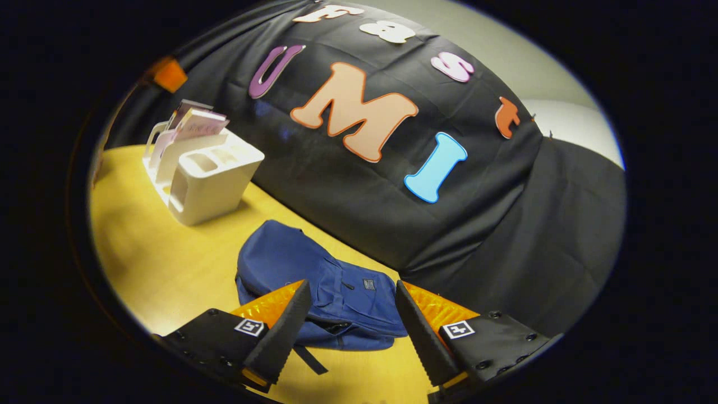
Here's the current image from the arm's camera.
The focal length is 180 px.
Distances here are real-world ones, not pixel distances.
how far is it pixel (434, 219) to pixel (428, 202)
Around 8.6 cm, point to point.
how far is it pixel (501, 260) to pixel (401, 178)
Around 64.7 cm, point to point.
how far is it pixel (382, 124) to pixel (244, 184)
Around 48.0 cm, point to point.
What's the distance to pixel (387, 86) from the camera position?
49.7 cm or so.
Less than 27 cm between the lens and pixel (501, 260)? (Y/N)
N
